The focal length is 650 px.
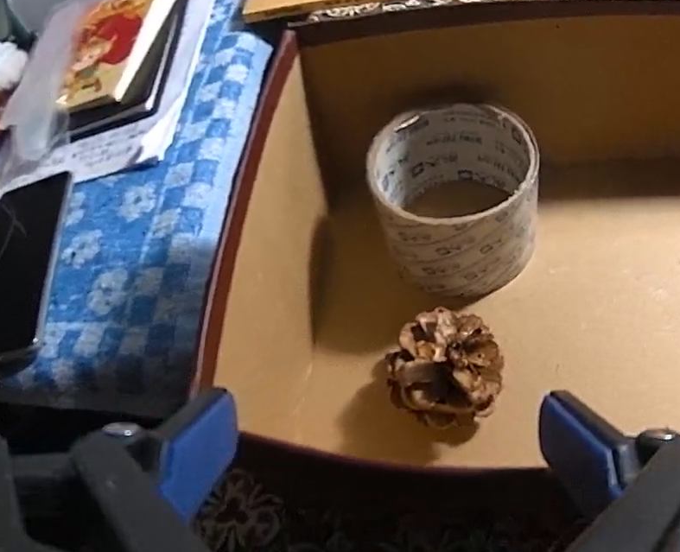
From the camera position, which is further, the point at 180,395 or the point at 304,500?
the point at 180,395

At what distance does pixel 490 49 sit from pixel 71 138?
35.6 cm

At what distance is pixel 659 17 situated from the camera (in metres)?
0.260

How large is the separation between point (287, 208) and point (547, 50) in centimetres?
14.7

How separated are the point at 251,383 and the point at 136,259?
0.641 feet

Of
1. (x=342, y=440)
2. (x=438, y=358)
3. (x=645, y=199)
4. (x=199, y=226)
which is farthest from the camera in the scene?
(x=199, y=226)

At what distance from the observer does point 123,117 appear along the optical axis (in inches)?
18.84

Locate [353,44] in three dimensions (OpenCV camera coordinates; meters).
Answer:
(0.006, -0.111, 0.295)

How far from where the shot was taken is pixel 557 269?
306mm

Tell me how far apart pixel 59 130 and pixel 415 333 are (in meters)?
0.366

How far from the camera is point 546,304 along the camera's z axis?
0.297 metres

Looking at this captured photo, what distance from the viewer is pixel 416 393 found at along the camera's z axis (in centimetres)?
25.4

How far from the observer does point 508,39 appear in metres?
0.285

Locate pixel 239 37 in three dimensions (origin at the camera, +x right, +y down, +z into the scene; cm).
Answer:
(-8.8, -20.1, 51.6)

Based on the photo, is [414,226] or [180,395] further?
[180,395]

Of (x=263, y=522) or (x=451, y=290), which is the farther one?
(x=451, y=290)

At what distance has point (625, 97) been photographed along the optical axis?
30.1 centimetres

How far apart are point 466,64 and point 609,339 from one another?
0.491 feet

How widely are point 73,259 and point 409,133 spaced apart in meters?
0.244

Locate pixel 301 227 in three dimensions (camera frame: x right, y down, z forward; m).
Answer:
(-0.019, -0.023, 0.309)

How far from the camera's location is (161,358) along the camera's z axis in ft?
1.140

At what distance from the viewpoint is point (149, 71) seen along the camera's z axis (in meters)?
0.498

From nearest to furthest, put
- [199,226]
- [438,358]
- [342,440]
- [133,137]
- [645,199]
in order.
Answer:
[438,358] → [342,440] → [645,199] → [199,226] → [133,137]
